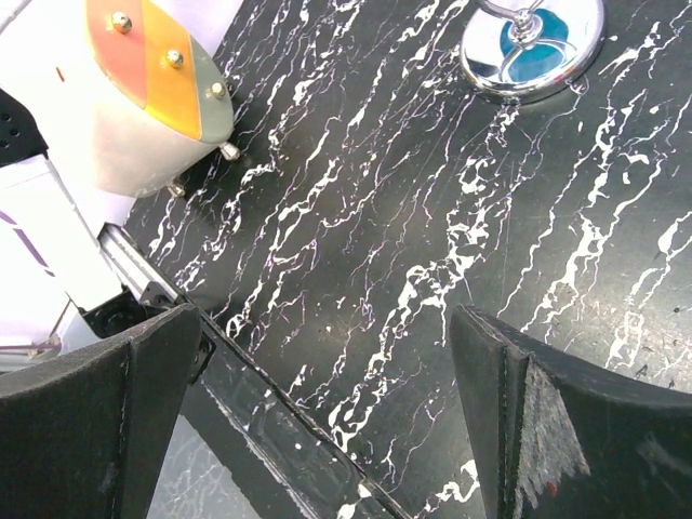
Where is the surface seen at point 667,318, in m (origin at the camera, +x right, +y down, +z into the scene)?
(0.260, 0.044, 0.340)

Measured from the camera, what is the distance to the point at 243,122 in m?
0.679

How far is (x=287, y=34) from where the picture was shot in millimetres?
677

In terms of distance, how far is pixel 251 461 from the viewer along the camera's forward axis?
0.517 metres

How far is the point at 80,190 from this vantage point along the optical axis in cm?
75.7

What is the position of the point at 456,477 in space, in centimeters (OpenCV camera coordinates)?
(10.3, 19.9, 39.4)

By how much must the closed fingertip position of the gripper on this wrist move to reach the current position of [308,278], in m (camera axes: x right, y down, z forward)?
(-0.040, 0.002, 0.389)

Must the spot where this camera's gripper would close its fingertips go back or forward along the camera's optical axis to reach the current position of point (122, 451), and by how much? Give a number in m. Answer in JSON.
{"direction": "back", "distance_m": 0.055}

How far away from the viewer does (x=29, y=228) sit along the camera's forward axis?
42.5 cm

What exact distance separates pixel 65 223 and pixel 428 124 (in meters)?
0.416

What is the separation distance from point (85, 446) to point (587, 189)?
429 millimetres

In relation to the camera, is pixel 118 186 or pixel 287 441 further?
pixel 118 186

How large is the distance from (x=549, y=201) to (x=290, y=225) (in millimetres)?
320

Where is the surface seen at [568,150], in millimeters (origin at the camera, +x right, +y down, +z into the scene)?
(216, -110, 411)

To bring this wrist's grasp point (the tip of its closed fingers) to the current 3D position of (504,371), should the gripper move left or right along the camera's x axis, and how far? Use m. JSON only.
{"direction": "right", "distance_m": 0.046}

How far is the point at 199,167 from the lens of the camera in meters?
0.714

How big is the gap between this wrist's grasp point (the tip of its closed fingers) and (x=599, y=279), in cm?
32.1

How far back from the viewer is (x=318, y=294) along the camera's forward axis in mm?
524

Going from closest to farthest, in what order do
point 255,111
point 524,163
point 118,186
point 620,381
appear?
point 620,381, point 524,163, point 118,186, point 255,111

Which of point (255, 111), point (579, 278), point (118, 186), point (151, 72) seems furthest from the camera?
point (255, 111)

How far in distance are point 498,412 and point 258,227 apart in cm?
53.4

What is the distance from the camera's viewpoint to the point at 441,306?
44.0 cm

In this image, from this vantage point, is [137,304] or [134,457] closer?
[134,457]

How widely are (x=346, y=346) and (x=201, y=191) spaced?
0.379m

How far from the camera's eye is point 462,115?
480 millimetres

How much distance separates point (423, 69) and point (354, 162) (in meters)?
0.141

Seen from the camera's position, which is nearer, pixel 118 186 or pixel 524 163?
pixel 524 163
